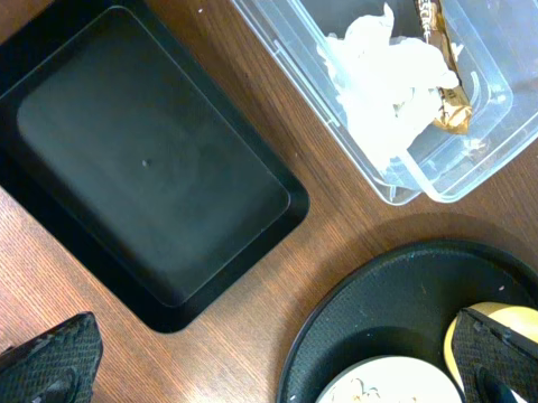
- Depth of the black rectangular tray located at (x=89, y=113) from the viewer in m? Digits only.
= 0.333
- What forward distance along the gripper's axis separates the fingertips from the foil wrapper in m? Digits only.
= 0.295
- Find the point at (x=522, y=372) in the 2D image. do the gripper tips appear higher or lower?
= Higher
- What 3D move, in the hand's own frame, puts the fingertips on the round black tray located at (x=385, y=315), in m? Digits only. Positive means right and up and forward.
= 0.115, -0.213, 0.232
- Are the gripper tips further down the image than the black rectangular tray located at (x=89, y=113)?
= Yep
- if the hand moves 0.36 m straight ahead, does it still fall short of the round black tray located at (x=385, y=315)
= Nope
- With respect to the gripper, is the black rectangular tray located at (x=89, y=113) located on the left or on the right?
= left
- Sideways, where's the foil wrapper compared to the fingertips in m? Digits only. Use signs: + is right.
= 0.174
